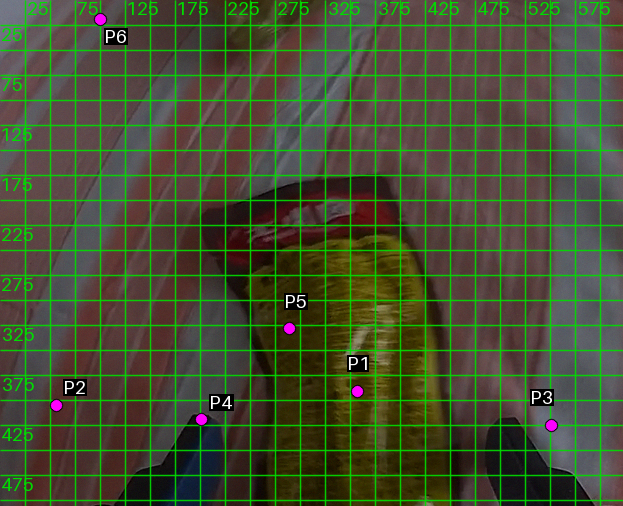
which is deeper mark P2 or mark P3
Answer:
Mark P2.
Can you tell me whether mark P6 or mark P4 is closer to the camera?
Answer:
Mark P4.
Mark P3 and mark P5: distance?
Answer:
7.6 cm.
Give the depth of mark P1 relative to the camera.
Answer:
11.0 cm.
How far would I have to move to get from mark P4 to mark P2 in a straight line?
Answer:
7.6 cm.
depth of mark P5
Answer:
12.6 cm.
